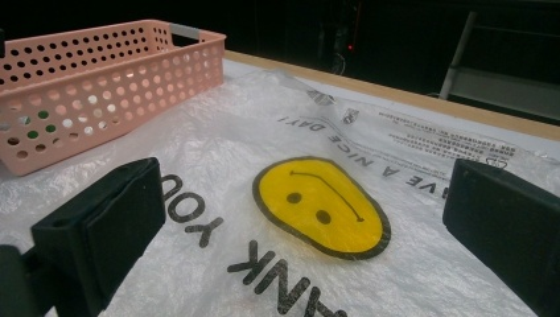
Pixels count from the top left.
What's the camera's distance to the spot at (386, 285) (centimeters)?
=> It's roughly 17.9 centimeters from the lens.
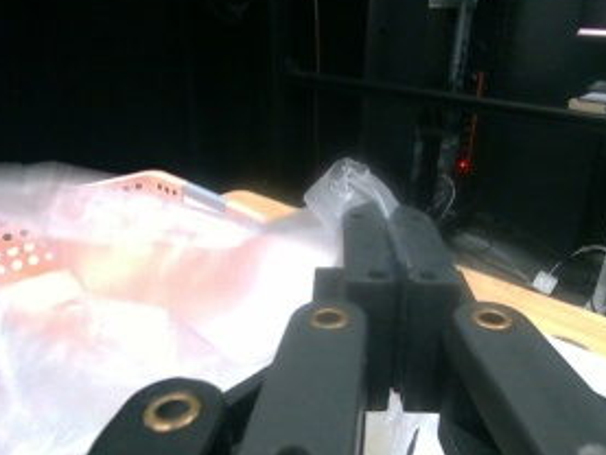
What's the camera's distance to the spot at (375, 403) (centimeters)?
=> It's roughly 8.3 centimeters from the lens.
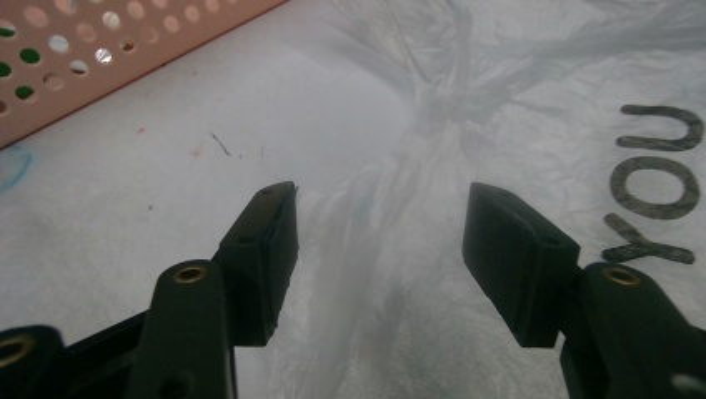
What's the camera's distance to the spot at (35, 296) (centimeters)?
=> It's roughly 14.8 centimeters from the lens.
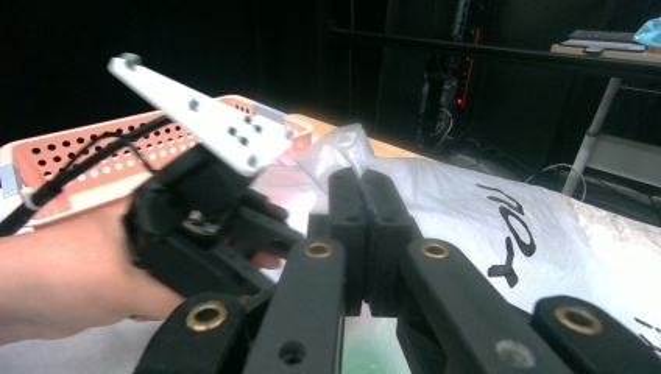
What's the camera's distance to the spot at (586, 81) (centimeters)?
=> It's roughly 135.2 centimeters from the lens.
